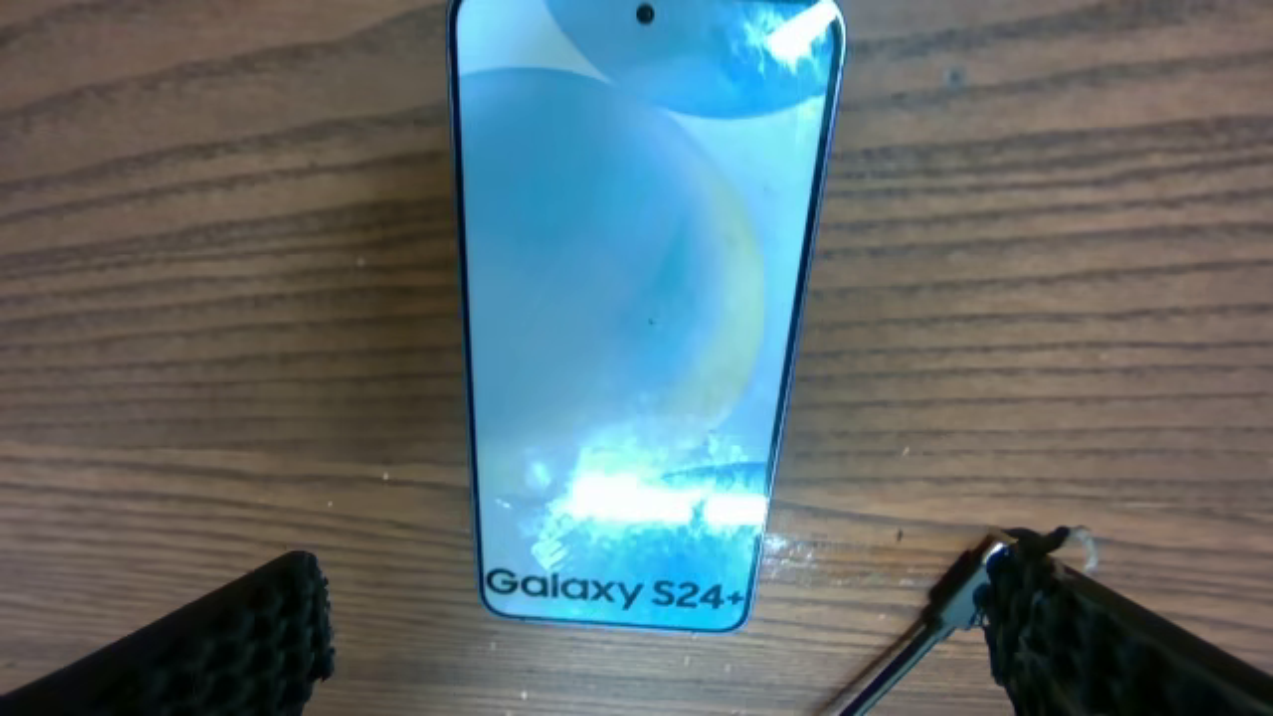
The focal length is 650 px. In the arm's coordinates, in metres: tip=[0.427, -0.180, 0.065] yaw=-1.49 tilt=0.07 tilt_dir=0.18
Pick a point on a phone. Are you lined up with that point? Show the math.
Phone: pixel (643, 108)
Where the gripper would land: (636, 406)
Gap right in the image ≈ 0.001 m
Gap up in the image ≈ 0.065 m
Image right, in the arm's axes = (cos(yaw), sin(yaw)) = (cos(-1.49), sin(-1.49)) = (0.081, -0.997)
Image up, in the arm's axes = (-sin(yaw), cos(yaw)) = (0.997, 0.081)
Move = gap right · image right + gap up · image up = 0.001 · (0.081, -0.997) + 0.065 · (0.997, 0.081) = (0.065, 0.004) m
New position = tip + move = (0.427, -0.180) + (0.065, 0.004) = (0.492, -0.176) m
Distance to move = √(0.065² + 0.004²) = 0.065 m
Lined up (within 0.02 m)? 0.065 ≥ 0.02, so no
